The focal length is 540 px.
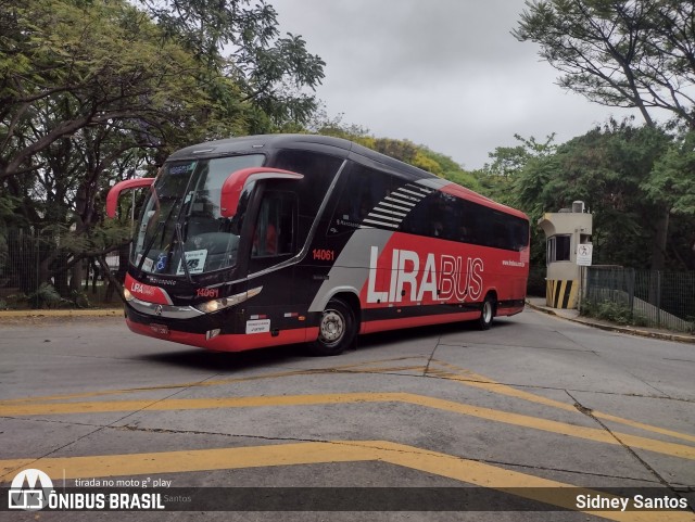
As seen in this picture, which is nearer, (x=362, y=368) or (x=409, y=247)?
(x=362, y=368)

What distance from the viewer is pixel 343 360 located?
8.62m

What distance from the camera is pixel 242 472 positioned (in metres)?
3.89

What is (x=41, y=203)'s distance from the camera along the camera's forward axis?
2289cm

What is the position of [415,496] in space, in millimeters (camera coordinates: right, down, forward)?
(454, 1575, 3613)

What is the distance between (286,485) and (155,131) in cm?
1519

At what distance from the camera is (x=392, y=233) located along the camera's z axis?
10367 mm

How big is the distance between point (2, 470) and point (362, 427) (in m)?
2.85

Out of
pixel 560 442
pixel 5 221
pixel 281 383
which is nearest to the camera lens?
pixel 560 442

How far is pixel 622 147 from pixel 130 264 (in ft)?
76.2

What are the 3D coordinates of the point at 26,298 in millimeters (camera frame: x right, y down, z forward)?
(-10246, 1214, 17266)

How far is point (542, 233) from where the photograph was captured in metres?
33.3

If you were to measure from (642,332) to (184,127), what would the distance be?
50.7ft

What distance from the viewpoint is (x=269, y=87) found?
58.2 ft

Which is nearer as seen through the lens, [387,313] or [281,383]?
[281,383]

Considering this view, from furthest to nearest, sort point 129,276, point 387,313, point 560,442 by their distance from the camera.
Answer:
point 387,313 → point 129,276 → point 560,442

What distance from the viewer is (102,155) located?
2214 centimetres

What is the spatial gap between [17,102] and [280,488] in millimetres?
16082

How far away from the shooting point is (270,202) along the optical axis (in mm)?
7684

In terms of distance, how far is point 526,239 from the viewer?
1709 cm

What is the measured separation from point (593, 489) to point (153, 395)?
14.8 feet

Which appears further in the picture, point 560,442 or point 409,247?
point 409,247

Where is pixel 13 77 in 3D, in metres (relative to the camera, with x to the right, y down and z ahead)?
(-8.48, -4.66, 13.73)
